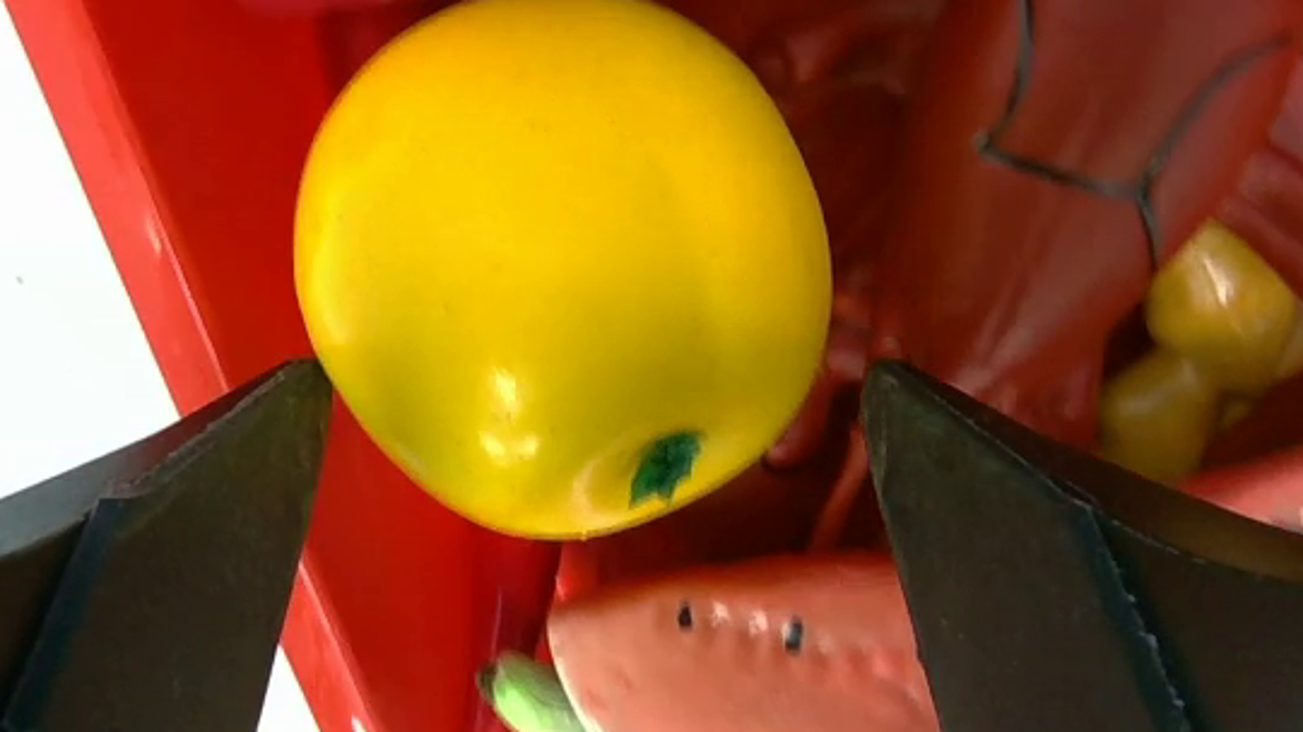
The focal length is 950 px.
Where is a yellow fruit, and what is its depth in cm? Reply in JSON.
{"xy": [562, 237], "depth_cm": 11.7}
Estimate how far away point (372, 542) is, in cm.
17.0
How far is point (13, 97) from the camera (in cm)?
23.1
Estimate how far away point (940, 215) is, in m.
0.143
